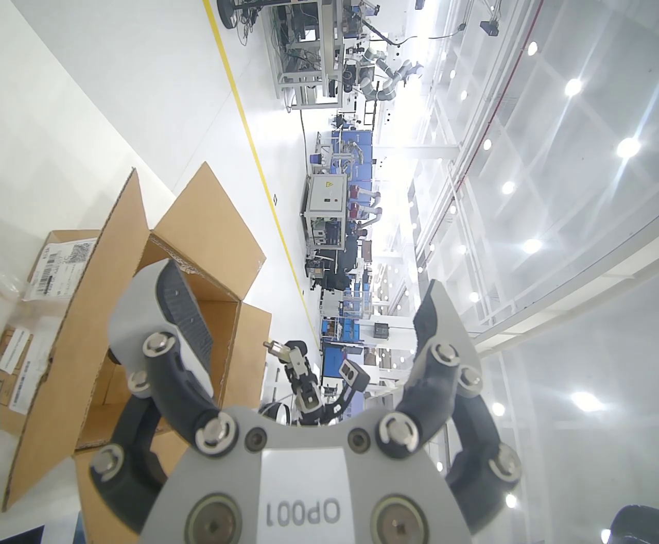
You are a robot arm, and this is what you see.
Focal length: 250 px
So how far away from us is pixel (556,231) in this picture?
3.8 meters
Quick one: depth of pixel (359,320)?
7.6 meters
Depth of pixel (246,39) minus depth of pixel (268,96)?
-0.7 meters
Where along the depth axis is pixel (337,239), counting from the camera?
5.6 meters
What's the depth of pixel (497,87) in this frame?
4.8 meters
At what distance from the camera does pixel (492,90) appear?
4.9 meters
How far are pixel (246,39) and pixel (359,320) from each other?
6.9 meters
